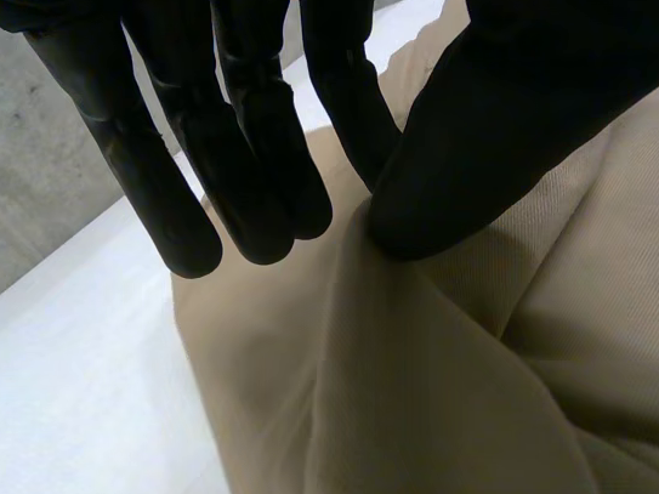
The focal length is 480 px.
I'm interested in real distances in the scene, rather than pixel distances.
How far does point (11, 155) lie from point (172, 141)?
20.8cm

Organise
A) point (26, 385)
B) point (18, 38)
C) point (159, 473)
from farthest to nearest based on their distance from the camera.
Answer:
point (18, 38)
point (26, 385)
point (159, 473)

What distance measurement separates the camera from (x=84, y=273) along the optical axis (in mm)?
530

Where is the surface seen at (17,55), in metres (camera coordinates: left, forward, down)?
(0.378, 0.573, -0.232)

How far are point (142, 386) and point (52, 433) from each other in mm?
81

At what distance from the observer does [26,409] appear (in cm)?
39.0

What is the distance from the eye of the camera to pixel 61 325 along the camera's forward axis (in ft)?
1.530

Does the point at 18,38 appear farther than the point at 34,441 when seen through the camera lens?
Yes

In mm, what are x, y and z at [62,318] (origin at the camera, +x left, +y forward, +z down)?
(274, 477, 74)

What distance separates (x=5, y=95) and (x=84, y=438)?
1.472ft

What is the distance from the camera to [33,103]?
1.927ft

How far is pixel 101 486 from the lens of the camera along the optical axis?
30.4 centimetres

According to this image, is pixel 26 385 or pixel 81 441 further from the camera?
pixel 26 385

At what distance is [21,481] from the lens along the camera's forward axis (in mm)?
333

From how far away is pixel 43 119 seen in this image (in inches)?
23.44

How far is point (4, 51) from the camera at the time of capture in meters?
0.565

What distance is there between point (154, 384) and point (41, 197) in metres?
0.378

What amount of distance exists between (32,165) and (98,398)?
1.210 feet

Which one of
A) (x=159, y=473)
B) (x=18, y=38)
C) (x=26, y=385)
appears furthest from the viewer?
(x=18, y=38)

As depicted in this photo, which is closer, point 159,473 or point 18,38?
point 159,473

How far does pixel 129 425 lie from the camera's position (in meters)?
0.335

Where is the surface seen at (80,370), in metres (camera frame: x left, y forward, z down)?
(0.216, 0.402, 0.108)

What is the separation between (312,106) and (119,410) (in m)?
0.478
